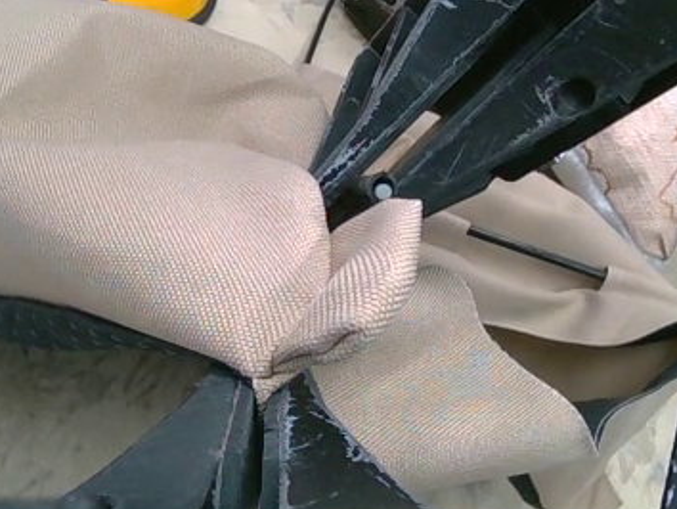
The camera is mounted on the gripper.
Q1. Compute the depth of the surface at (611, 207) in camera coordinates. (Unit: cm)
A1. 58.8 cm

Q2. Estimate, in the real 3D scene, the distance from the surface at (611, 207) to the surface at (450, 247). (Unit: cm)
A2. 22.1 cm

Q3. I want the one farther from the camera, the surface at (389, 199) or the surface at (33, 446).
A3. the surface at (33, 446)

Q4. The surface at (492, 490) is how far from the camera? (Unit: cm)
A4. 45.4 cm

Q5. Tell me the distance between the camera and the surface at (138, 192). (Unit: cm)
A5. 15.1 cm

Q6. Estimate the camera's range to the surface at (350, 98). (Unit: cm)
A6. 21.1 cm

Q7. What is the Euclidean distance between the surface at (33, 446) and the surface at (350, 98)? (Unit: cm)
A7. 26.4 cm

